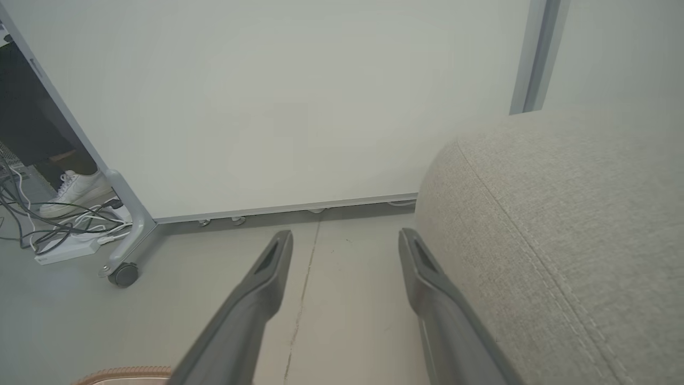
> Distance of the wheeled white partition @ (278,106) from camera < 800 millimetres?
yes
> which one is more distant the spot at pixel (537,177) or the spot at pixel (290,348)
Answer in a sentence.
Of the spot at pixel (537,177) and the spot at pixel (290,348), the one farther from the camera is the spot at pixel (290,348).
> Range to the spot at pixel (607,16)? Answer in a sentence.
Measured from the camera, the spot at pixel (607,16) is 446 millimetres away.
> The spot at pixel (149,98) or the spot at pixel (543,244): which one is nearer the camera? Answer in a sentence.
Comparing the spot at pixel (149,98) with the spot at pixel (543,244), the nearer to the camera is the spot at pixel (543,244).
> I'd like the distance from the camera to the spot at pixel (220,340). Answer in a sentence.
The spot at pixel (220,340) has a depth from the camera of 63 millimetres.
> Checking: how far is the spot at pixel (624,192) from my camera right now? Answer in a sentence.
The spot at pixel (624,192) has a depth from the camera of 156 millimetres.
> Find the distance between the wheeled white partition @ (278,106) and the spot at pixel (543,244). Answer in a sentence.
Measured point to point, the wheeled white partition @ (278,106) and the spot at pixel (543,244) are 542 millimetres apart.
